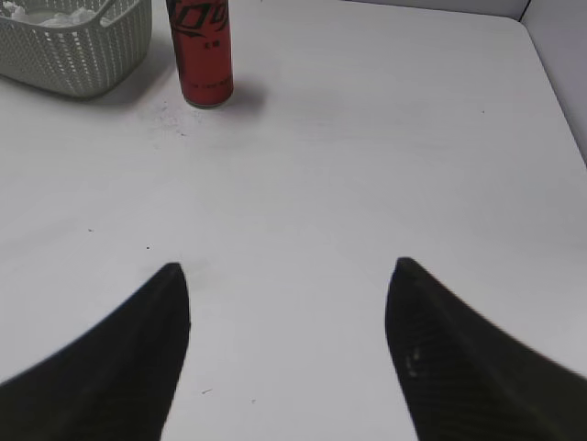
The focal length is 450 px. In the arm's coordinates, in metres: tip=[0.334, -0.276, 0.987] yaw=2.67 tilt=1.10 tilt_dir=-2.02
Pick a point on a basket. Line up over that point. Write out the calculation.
Basket: pixel (78, 62)
Spot straight below the gripper: below the picture
Offset right in the picture ≈ -0.192 m
Offset up in the picture ≈ 0.303 m
Picture right, in the arm's axes = (cos(yaw), sin(yaw)) = (cos(2.67), sin(2.67)) = (-0.891, 0.454)
Picture up, in the arm's axes = (-sin(yaw), cos(yaw)) = (-0.454, -0.891)
Move = offset right × picture right + offset up × picture up = -0.192 × (-0.891, 0.454) + 0.303 × (-0.454, -0.891) = (0.034, -0.357) m
New position = tip + move = (0.334, -0.276) + (0.034, -0.357) = (0.368, -0.633) m
Distance to move = √(0.034² + (-0.357)²) = 0.359 m
Already lined up (within 0.02 m)? 0.359 ≥ 0.02, so no
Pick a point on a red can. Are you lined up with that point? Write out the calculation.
Red can: pixel (200, 25)
Spot straight below the gripper: below the picture
Offset right in the picture ≈ -0.077 m
Offset up in the picture ≈ 0.309 m
Picture right, in the arm's axes = (cos(yaw), sin(yaw)) = (cos(2.67), sin(2.67)) = (-0.891, 0.454)
Picture up, in the arm's axes = (-sin(yaw), cos(yaw)) = (-0.454, -0.891)
Move = offset right × picture right + offset up × picture up = -0.077 × (-0.891, 0.454) + 0.309 × (-0.454, -0.891) = (-0.072, -0.310) m
New position = tip + move = (0.334, -0.276) + (-0.072, -0.310) = (0.262, -0.586) m
Distance to move = √((-0.072)² + (-0.310)²) = 0.318 m
Lined up (within 0.02 m)? 0.318 ≥ 0.02, so no
